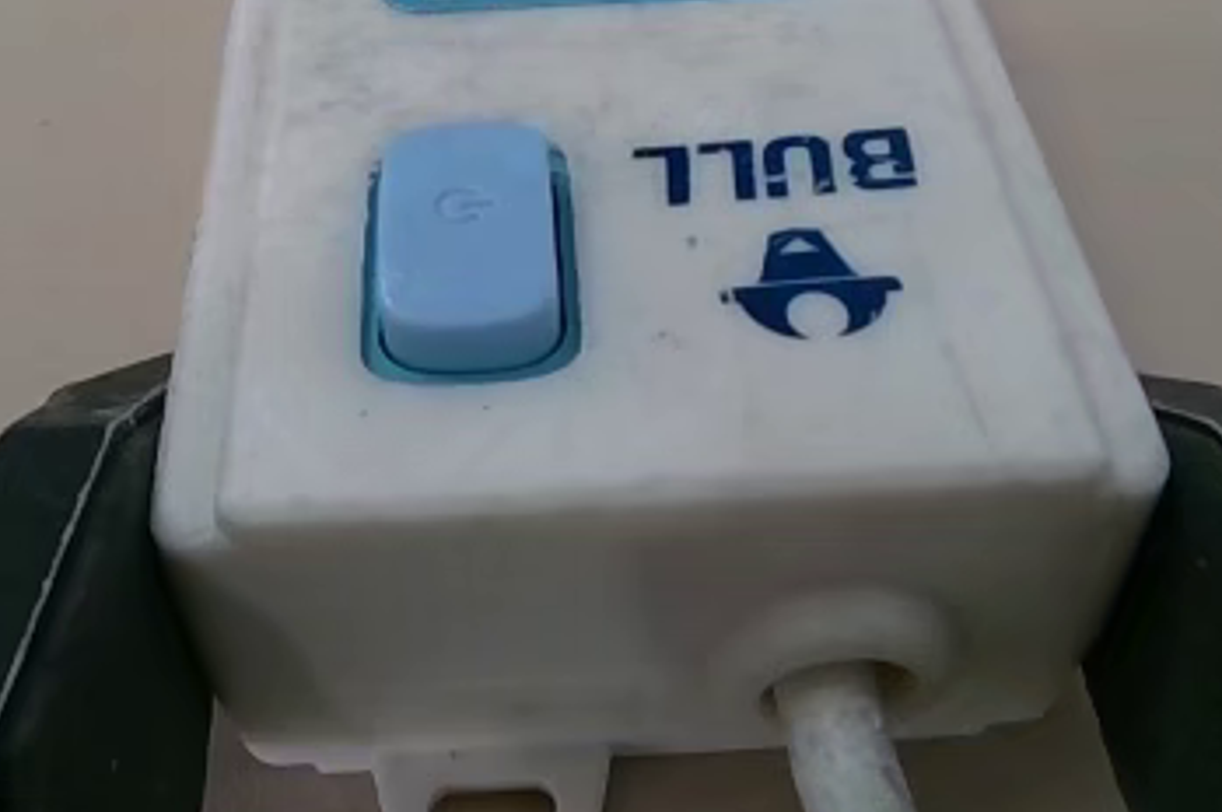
The scene depth at the white charger @ x=653, y=365 is 0.077 meters.
The photo places the blue rocker switch @ x=463, y=260 at a depth of 0.079 meters.
Width-wise, the blue rocker switch @ x=463, y=260 comes in at 0.011 meters.
